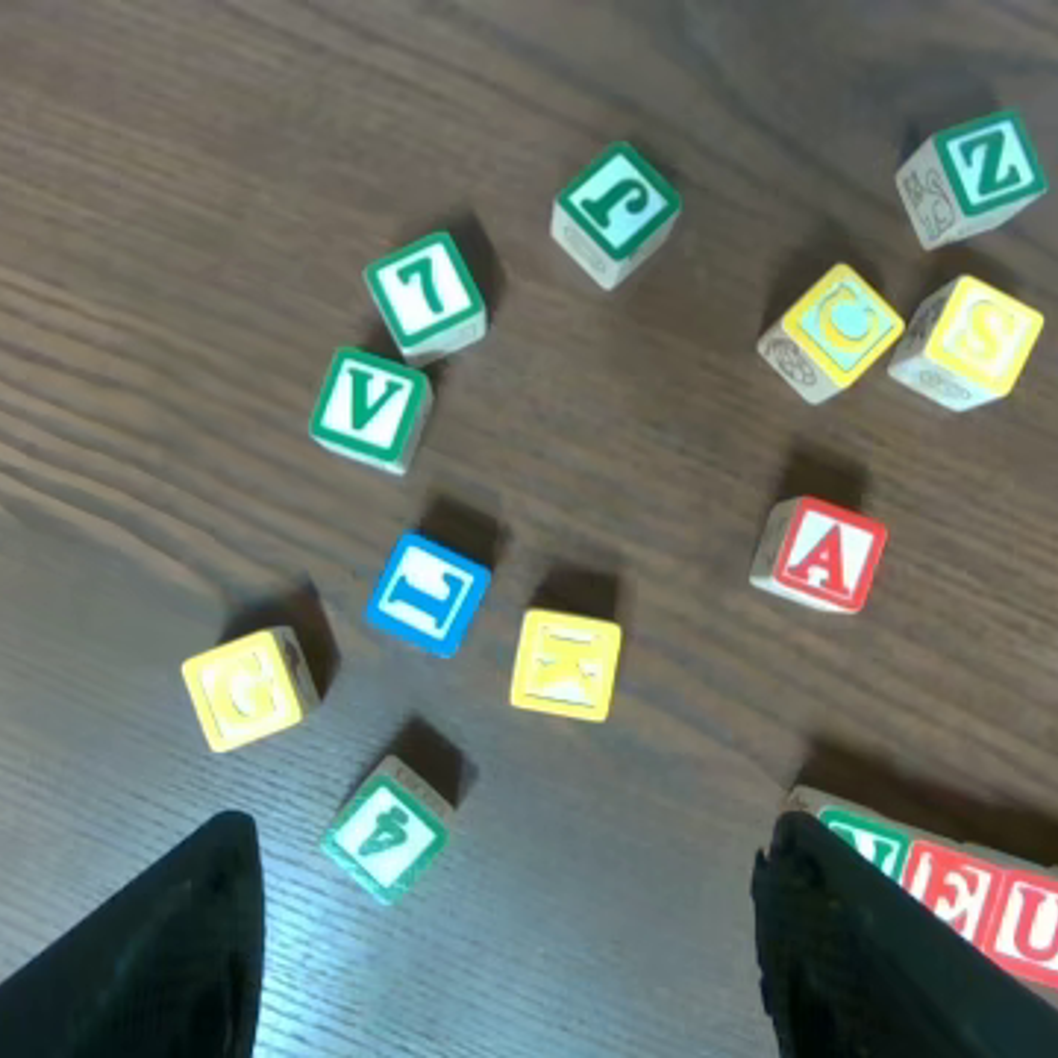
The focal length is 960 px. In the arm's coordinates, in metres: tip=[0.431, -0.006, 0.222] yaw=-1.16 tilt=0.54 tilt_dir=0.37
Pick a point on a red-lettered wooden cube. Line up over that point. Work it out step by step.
Red-lettered wooden cube: pixel (821, 545)
Where the gripper would land: (482, 686)
Gap right in the picture: about 0.104 m
Gap up in the picture: about 0.046 m
Picture right, in the arm's axes = (cos(yaw), sin(yaw)) = (cos(-1.16), sin(-1.16)) = (0.399, -0.917)
Picture up, in the arm's axes = (-sin(yaw), cos(yaw)) = (0.917, 0.399)
Move = gap right * picture right + gap up * picture up = 0.104 * (0.399, -0.917) + 0.046 * (0.917, 0.399) = (0.084, -0.077) m
New position = tip + move = (0.431, -0.006) + (0.084, -0.077) = (0.515, -0.083) m
Length of the move = sqrt(0.084^2 + (-0.077)^2) = 0.114 m
Lined up to begin with (within 0.02 m)? 0.114 >= 0.02, so no
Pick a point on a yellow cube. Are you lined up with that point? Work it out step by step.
Yellow cube: pixel (559, 680)
Where the gripper would land: (482, 686)
Gap right in the picture: about 0.024 m
Gap up in the picture: about 0.004 m
Picture right, in the arm's axes = (cos(yaw), sin(yaw)) = (cos(-1.16), sin(-1.16)) = (0.399, -0.917)
Picture up, in the arm's axes = (-sin(yaw), cos(yaw)) = (0.917, 0.399)
Move = gap right * picture right + gap up * picture up = 0.024 * (0.399, -0.917) + 0.004 * (0.917, 0.399) = (0.013, -0.020) m
New position = tip + move = (0.431, -0.006) + (0.013, -0.020) = (0.444, -0.026) m
Length of the move = sqrt(0.013^2 + (-0.020)^2) = 0.024 m
Lined up (within 0.02 m)? 0.024 >= 0.02, so no
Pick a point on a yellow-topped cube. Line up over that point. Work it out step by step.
Yellow-topped cube: pixel (833, 336)
Where the gripper would land: (482, 686)
Gap right in the picture: about 0.109 m
Gap up in the picture: about 0.112 m
Picture right, in the arm's axes = (cos(yaw), sin(yaw)) = (cos(-1.16), sin(-1.16)) = (0.399, -0.917)
Picture up, in the arm's axes = (-sin(yaw), cos(yaw)) = (0.917, 0.399)
Move = gap right * picture right + gap up * picture up = 0.109 * (0.399, -0.917) + 0.112 * (0.917, 0.399) = (0.146, -0.055) m
New position = tip + move = (0.431, -0.006) + (0.146, -0.055) = (0.577, -0.061) m
Length of the move = sqrt(0.146^2 + (-0.055)^2) = 0.156 m
Lined up to begin with (within 0.02 m)? 0.156 >= 0.02, so no
